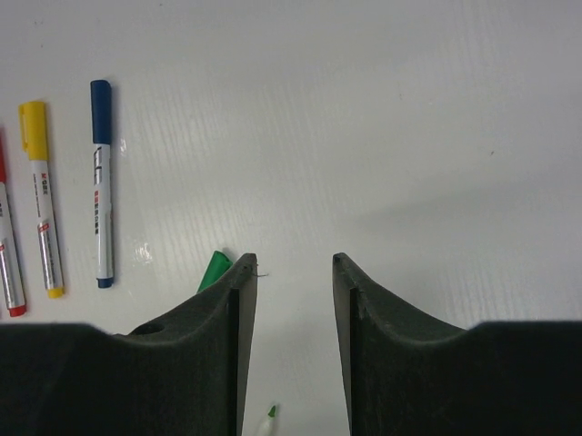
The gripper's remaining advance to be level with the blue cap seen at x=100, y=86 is 136 mm.
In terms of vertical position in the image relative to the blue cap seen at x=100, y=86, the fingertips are further down.
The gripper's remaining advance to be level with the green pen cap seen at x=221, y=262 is 41 mm.
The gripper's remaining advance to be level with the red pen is 60 mm.
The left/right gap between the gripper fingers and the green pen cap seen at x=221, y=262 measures 47 mm left.
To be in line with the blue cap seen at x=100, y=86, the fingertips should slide 129 mm left.
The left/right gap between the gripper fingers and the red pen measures 212 mm left.
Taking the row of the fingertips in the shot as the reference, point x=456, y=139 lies above it.
